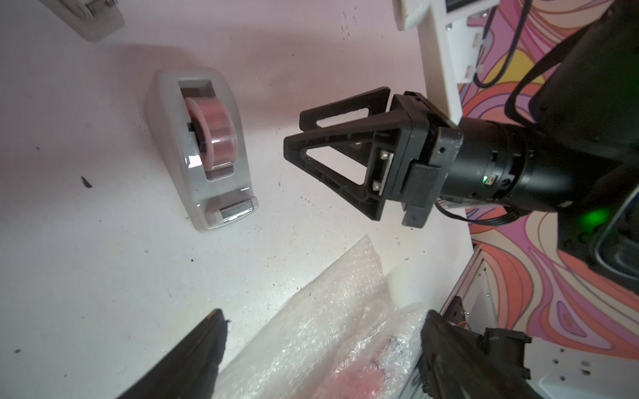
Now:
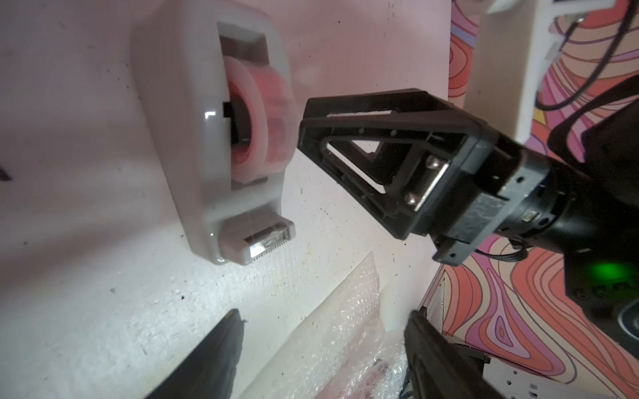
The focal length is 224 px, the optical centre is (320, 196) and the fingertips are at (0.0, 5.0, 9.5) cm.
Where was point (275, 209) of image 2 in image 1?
[243, 190]
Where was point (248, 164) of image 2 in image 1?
[208, 159]
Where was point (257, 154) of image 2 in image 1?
[210, 151]
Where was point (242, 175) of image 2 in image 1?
[207, 166]
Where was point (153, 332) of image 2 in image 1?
[175, 282]
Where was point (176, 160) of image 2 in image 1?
[172, 165]
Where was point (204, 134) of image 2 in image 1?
[179, 144]
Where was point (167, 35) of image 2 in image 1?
[154, 95]
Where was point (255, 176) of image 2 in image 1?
[212, 165]
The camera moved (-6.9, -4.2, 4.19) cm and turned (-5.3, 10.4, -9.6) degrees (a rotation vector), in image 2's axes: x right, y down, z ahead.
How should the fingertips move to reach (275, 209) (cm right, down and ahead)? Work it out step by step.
In image 1: (243, 190)
Lens distortion: small
Without the rotation = (243, 190) rotated by (5.3, -10.4, 9.6) degrees = (197, 150)
Disparity in x = 197 − 275 = -78 px
Pixels from centre = 197 − 320 = -123 px
Depth = (focal length × move right − pixels from centre × move ahead) ÷ disparity = (224 × (-6.9) − (-123) × 4.19) ÷ (-78) = (-1545.6 − (-515.37)) ÷ (-78) = -1030.23 ÷ (-78) = 13.2 cm
Right of the camera = (x − centre x) × depth ÷ focal length = (275 − 320) × 13.2 ÷ 224 = -2.7 cm
Down from the camera = (y − centre y) × depth ÷ focal length = (209 − 196) × 13.2 ÷ 224 = 0.8 cm
From the fingertips = (right, down, depth) − fingertips = (-2.7, 0.8, 13.2) − (0.0, 5.0, 9.5) = (-2.7, -4.2, 3.7) cm
Between the fingers? no
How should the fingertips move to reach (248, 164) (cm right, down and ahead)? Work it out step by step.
In image 1: (208, 159)
Lens distortion: small
Without the rotation = (208, 159) rotated by (5.3, -10.4, 9.6) degrees = (159, 107)
Disparity in x = 159 − 248 = -89 px
Pixels from centre = 159 − 320 = -161 px
Depth = (focal length × move right − pixels from centre × move ahead) ÷ disparity = (224 × (-6.9) − (-161) × 4.19) ÷ (-89) = (-1545.6 − (-674.59)) ÷ (-89) = -871.01 ÷ (-89) = 9.8 cm
Right of the camera = (x − centre x) × depth ÷ focal length = (248 − 320) × 9.8 ÷ 224 = -3.1 cm
Down from the camera = (y − centre y) × depth ÷ focal length = (164 − 196) × 9.8 ÷ 224 = -1.4 cm
From the fingertips = (right, down, depth) − fingertips = (-3.1, -1.4, 9.8) − (0.0, 5.0, 9.5) = (-3.1, -6.4, 0.3) cm
Between the fingers? no
